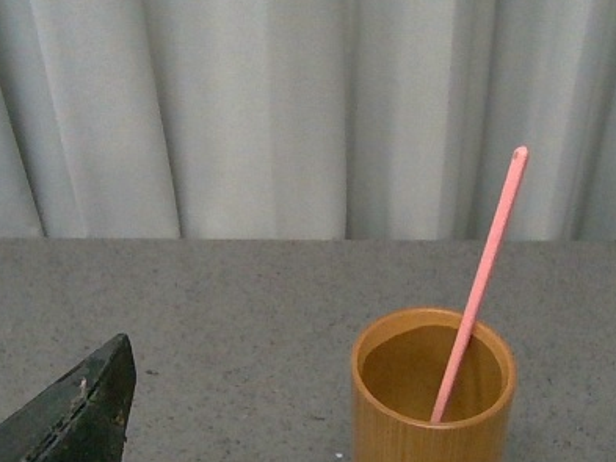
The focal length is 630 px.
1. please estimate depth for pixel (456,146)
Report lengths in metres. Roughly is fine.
0.59 metres
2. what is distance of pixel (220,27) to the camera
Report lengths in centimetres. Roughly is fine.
53 centimetres
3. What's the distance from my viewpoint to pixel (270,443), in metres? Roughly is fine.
0.42 metres
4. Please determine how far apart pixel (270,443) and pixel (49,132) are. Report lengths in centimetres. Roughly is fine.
37 centimetres
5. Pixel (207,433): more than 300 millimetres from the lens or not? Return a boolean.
true
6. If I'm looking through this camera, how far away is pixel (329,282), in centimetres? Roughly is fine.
58 centimetres
